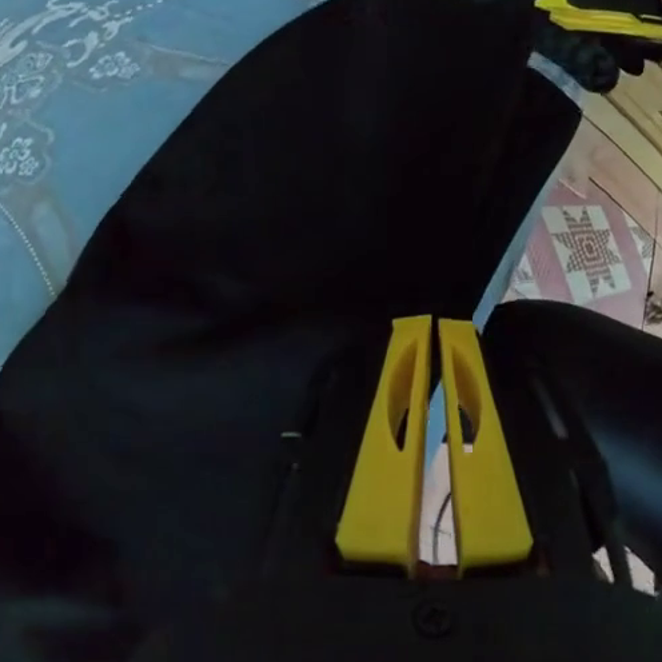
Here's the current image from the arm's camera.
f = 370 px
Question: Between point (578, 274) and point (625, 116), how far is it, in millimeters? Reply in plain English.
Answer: A string stretched from point (625, 116) to point (578, 274) would measure 1014 millimeters.

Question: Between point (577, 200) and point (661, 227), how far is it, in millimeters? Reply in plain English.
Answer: A string stretched from point (661, 227) to point (577, 200) would measure 689 millimeters.

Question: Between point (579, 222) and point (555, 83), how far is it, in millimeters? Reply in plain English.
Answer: A string stretched from point (555, 83) to point (579, 222) would measure 1103 millimeters.

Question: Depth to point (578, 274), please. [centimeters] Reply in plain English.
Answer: From the viewpoint of this photo, point (578, 274) is 124.1 centimeters away.

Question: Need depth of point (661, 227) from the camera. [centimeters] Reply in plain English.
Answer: The estimated depth of point (661, 227) from the camera is 143.3 centimeters.

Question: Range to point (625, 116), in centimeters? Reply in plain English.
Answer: The depth of point (625, 116) is 132.3 centimeters.

